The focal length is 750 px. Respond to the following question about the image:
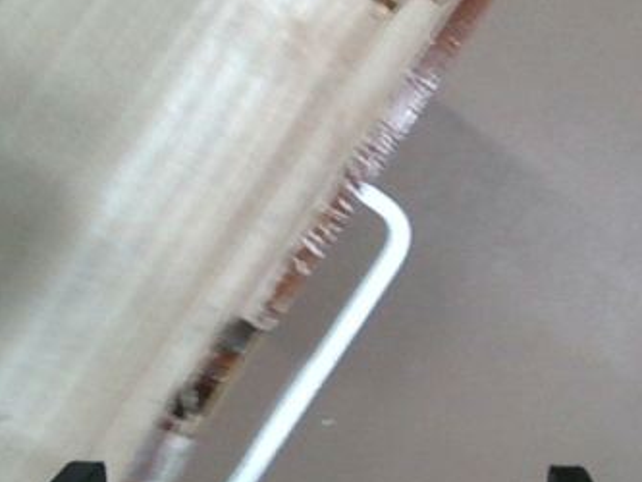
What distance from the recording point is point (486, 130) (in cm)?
43.5

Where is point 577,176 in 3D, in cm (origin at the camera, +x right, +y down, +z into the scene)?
(15.5, -3.9, 44.1)

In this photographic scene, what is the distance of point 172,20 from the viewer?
0.30 m

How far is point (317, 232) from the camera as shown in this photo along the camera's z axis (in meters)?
0.24

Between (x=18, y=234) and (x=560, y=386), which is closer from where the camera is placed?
(x=18, y=234)

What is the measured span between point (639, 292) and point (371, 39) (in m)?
0.26

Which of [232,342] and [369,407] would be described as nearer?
[232,342]

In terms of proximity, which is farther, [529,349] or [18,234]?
[529,349]

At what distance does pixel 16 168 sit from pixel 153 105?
0.06 meters

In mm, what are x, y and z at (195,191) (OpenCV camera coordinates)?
(-50, -20, 306)

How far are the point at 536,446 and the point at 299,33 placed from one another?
0.30 metres

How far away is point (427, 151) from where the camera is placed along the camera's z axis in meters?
0.43

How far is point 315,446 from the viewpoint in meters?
0.45

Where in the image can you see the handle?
[311,369]

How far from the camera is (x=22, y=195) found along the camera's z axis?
0.30 meters

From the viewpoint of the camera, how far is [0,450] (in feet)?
1.03

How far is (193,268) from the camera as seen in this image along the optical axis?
309 millimetres

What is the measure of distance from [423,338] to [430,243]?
0.186ft
